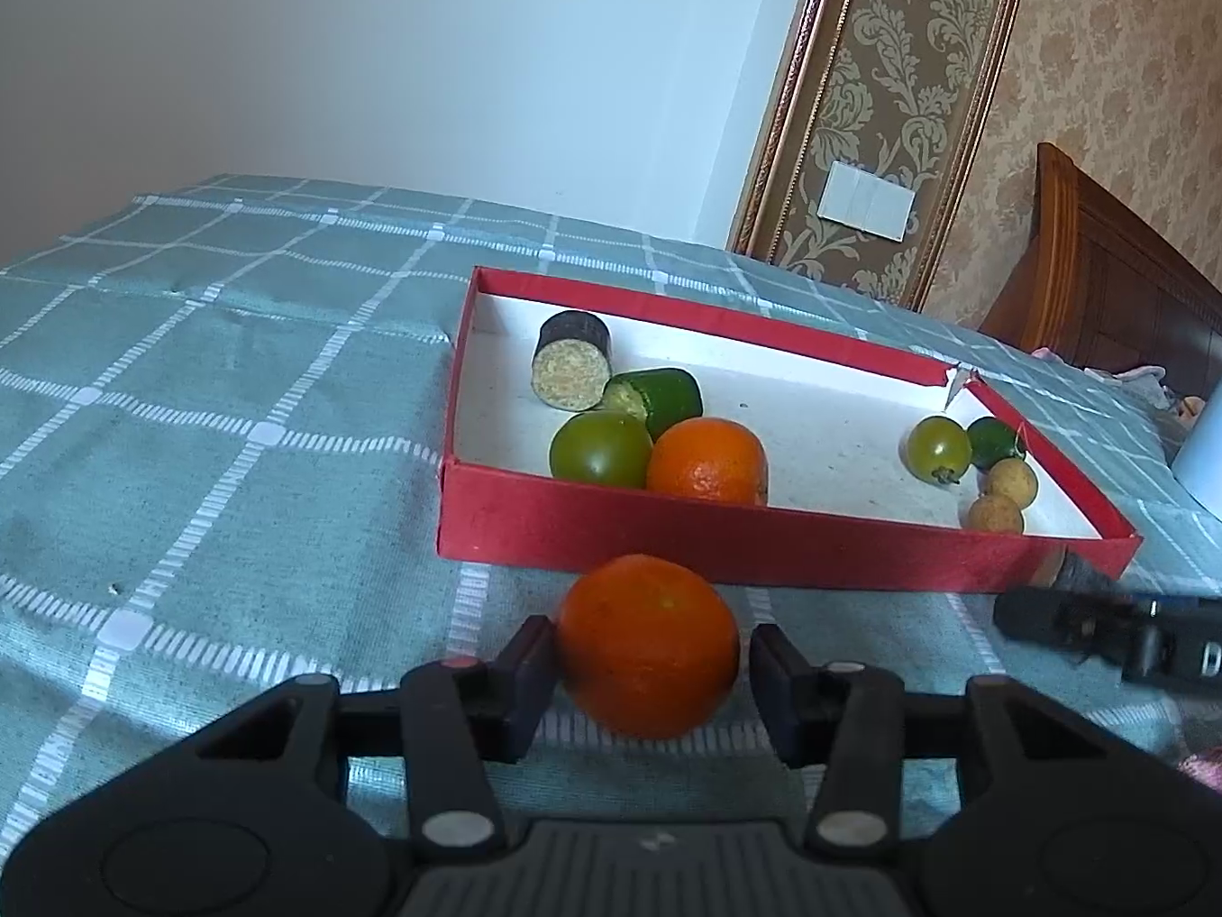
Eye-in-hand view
The way the green fruit at (x=601, y=445) must go, vertically in the frame, to land at the orange at (x=646, y=633) is down.
Taking the orange at (x=646, y=633) as reference, the red box at (x=836, y=397) appears on the right side in the photo.
Moving the red box at (x=836, y=397) over to the green fruit at (x=601, y=445) requires a horizontal shift in the frame to the left.
In this shot, the vertical image direction of the red box at (x=836, y=397) with respect to the orange at (x=646, y=633) is up.
the green fruit at (x=601, y=445) is the destination; in depth from the camera, the red box at (x=836, y=397) goes closer
